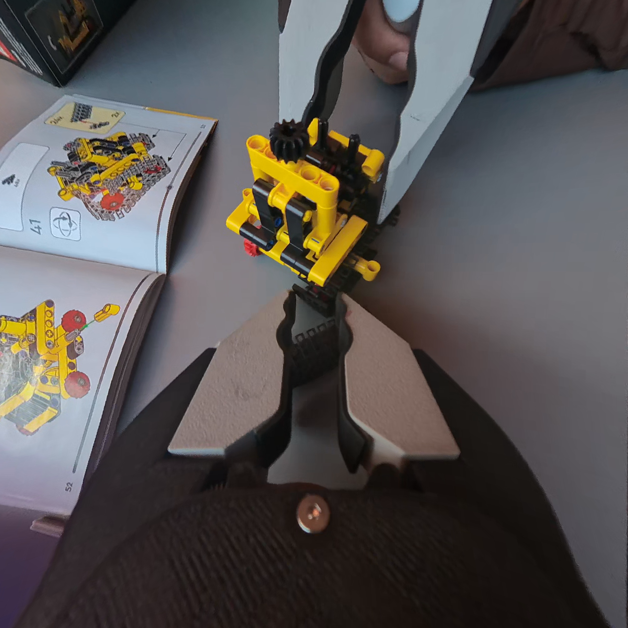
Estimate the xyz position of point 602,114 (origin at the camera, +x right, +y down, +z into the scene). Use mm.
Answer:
(220, -152, 213)

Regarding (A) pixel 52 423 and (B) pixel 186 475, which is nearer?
(B) pixel 186 475

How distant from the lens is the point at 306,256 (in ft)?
0.417

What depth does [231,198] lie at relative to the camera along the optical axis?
17.8 cm

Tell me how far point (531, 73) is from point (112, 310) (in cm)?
31.8

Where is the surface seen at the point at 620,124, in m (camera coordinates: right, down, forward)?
(0.232, -0.143, 0.210)

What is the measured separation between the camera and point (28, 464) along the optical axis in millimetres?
123

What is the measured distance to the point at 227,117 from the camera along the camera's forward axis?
197 millimetres

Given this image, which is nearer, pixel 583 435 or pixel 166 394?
pixel 166 394

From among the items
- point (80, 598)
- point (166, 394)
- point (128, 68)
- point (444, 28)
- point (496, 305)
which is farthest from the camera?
point (128, 68)

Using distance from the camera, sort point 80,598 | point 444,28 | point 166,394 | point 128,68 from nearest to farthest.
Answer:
point 80,598 < point 166,394 < point 444,28 < point 128,68

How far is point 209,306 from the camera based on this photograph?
6.17 inches

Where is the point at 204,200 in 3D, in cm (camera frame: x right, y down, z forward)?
(-6.9, -7.1, 17.7)

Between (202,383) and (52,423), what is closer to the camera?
(202,383)

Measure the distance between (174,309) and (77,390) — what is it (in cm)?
5.7

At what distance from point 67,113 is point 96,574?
0.251 metres

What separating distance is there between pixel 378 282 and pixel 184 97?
191 mm

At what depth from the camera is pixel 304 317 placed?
157mm

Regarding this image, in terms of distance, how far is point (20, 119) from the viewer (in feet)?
0.616

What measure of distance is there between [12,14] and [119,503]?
0.260 metres

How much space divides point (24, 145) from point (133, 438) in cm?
20.1

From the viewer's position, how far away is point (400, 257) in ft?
0.561

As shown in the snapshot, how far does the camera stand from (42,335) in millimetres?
133
